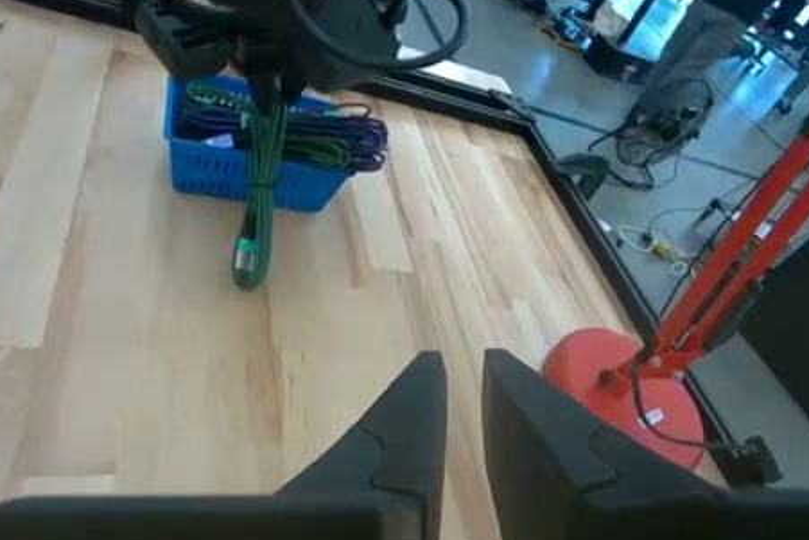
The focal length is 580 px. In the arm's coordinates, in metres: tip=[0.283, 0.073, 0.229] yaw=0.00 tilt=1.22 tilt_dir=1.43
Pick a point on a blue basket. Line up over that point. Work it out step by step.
Blue basket: pixel (207, 165)
Spot straight below the gripper: below the image
Gap right in the image ~ -0.101 m
Gap up in the image ~ 0.318 m
Image right, in the arm's axes = (cos(yaw), sin(yaw)) = (cos(0.00), sin(0.00)) = (1.000, 0.000)
Image up, in the arm's axes = (-sin(yaw), cos(yaw)) = (0.000, 1.000)
Move = gap right * image right + gap up * image up = -0.101 * (1.000, 0.000) + 0.318 * (0.000, 1.000) = (-0.101, 0.318) m
New position = tip + move = (0.283, 0.073) + (-0.101, 0.318) = (0.182, 0.391) m
Distance to move = sqrt((-0.101)**2 + 0.318**2) = 0.334 m
Lined up before moving (within 0.02 m)? 0.334 >= 0.02, so no
